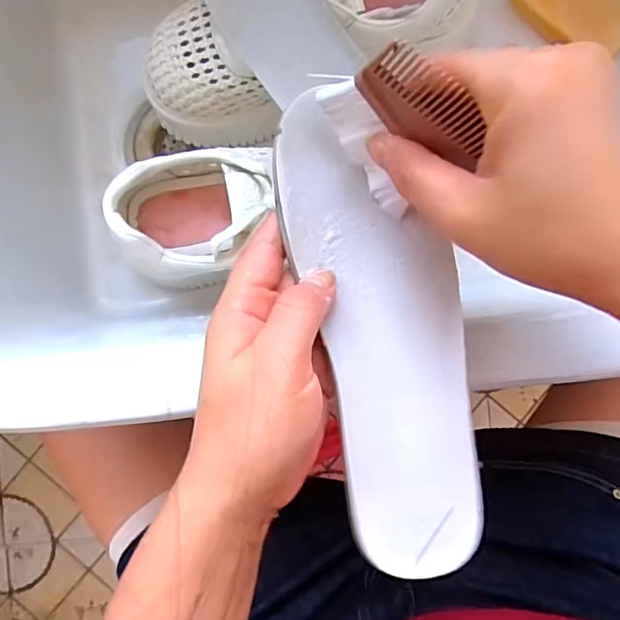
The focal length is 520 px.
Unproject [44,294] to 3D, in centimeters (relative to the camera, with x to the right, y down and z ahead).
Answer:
(-19.4, -1.1, 38.0)

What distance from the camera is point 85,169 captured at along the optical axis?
445mm

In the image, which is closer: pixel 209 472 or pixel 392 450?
pixel 209 472

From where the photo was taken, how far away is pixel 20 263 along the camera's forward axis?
1.192ft

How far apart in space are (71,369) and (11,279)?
0.243 ft

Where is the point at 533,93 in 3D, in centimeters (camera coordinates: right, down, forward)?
(6.8, -6.6, 15.9)

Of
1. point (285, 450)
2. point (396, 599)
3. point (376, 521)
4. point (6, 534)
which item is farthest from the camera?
point (6, 534)

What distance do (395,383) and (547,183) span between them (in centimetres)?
11.5

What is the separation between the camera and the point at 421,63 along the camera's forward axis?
0.578 feet

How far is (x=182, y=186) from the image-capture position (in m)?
0.381

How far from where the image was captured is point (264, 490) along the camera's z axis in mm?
204

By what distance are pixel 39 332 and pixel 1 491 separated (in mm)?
783

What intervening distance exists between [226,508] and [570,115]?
181 mm

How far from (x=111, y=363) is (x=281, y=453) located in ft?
0.697

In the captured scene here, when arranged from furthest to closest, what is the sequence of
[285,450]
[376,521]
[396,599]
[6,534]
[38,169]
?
[6,534] → [38,169] → [396,599] → [376,521] → [285,450]

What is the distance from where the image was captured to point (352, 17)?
326 mm

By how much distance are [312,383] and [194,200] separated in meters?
0.223

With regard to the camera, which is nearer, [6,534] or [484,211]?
[484,211]

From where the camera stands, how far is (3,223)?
1.163 feet

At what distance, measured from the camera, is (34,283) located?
37.3 cm

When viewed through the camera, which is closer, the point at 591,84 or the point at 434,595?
the point at 591,84

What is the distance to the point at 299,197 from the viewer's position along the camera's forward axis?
0.236m

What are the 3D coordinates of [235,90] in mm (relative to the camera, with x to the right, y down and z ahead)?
(-53, -155, 370)
